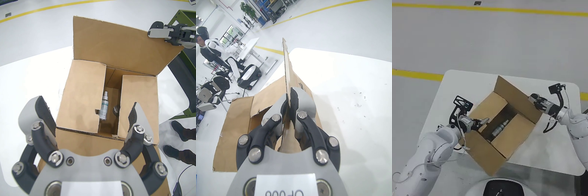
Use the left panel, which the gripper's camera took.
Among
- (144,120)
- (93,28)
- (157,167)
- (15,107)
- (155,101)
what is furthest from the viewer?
(15,107)

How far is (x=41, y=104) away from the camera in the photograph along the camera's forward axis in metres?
0.09

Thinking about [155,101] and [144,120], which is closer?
[144,120]

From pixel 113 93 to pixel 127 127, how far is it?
21.1 centimetres

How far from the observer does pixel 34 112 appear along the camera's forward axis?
0.263 ft

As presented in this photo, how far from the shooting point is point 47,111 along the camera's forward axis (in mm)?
99

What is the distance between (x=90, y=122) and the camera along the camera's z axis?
0.813 ft

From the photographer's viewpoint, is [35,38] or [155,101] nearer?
[155,101]

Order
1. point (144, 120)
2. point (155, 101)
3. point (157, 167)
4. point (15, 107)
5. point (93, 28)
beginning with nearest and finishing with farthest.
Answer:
point (157, 167) → point (144, 120) → point (93, 28) → point (155, 101) → point (15, 107)

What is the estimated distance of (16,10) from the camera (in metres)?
1.38

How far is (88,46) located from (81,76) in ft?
0.30

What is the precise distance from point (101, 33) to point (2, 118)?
53.2 centimetres

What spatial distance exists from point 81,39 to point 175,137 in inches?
57.55

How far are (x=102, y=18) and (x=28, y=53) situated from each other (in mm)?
1447

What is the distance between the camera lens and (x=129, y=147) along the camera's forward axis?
69mm

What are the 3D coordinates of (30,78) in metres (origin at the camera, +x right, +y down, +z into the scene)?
(-0.348, -0.100, 0.422)

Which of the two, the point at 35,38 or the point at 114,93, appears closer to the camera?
the point at 114,93

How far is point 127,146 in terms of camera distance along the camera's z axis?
70mm

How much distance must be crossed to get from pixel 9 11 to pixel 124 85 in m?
2.61

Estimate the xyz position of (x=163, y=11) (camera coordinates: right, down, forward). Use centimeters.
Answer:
(162.6, -213.8, 207.7)

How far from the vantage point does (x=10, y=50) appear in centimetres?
111.2

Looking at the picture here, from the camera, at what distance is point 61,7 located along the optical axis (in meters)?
1.55

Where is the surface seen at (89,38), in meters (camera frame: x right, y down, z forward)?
(-0.024, -0.169, 0.245)
